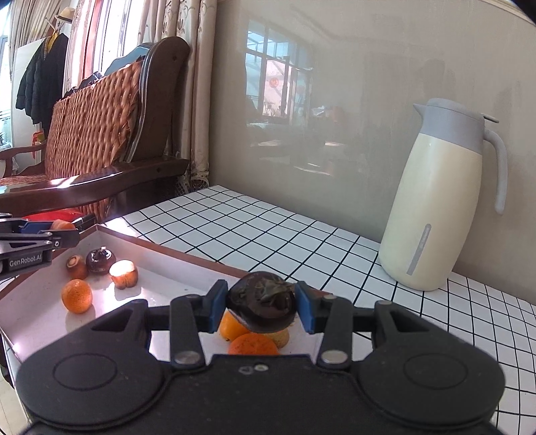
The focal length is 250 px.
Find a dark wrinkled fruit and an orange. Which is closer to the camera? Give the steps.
Dark wrinkled fruit: pixel (261, 301), depth ≈ 12.5 cm
Orange: pixel (77, 296), depth ≈ 20.8 cm
Depths: 12.5 < 20.8
Closer to the camera: dark wrinkled fruit
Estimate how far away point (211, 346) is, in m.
0.218
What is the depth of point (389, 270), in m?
0.343
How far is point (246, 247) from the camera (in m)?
0.392
